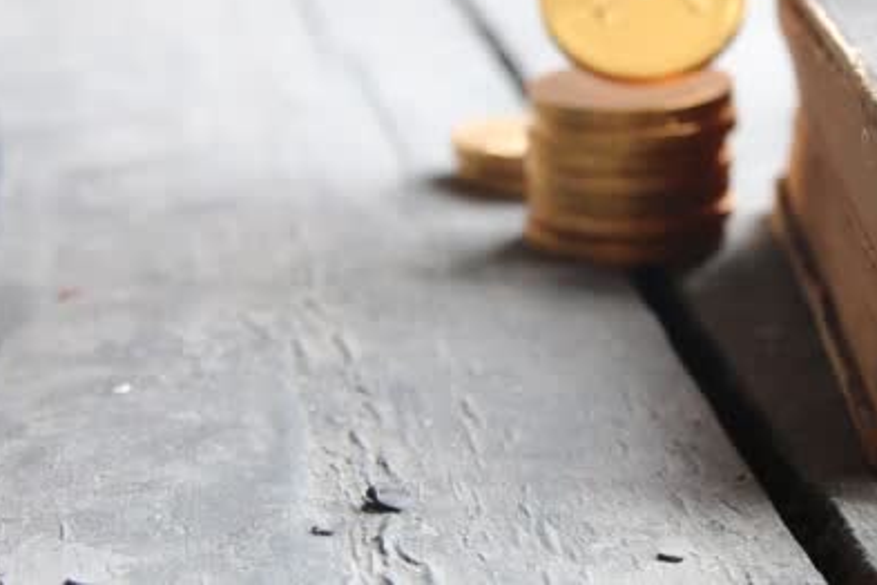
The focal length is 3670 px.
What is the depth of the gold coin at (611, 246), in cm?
56.9
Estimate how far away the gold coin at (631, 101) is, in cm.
56.6
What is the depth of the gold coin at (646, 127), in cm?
56.3
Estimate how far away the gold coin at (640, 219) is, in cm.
56.7
